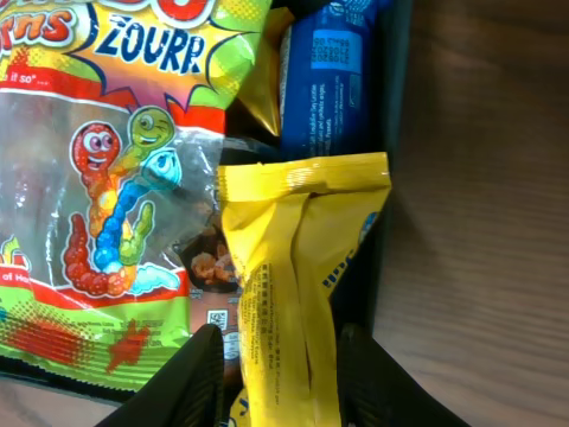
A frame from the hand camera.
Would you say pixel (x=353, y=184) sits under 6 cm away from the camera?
No
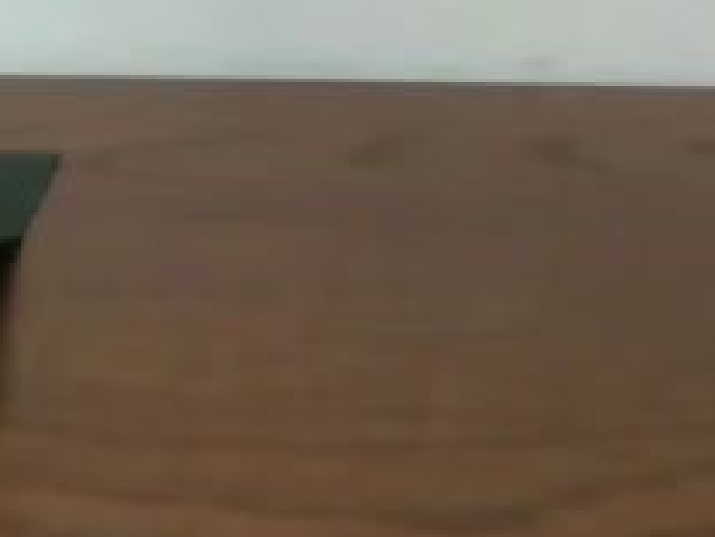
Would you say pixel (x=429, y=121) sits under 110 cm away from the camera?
Yes
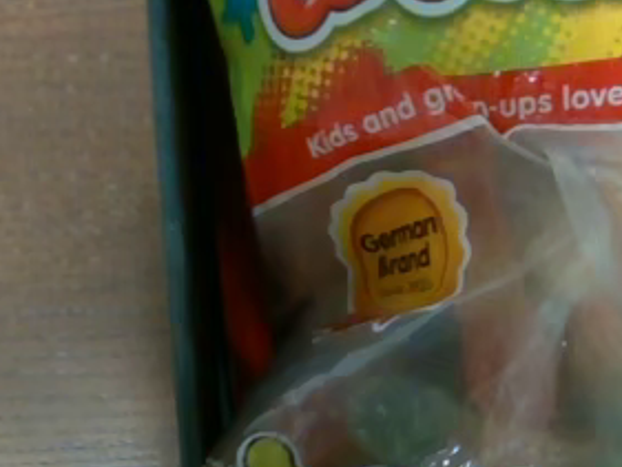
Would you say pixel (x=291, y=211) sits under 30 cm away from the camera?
Yes
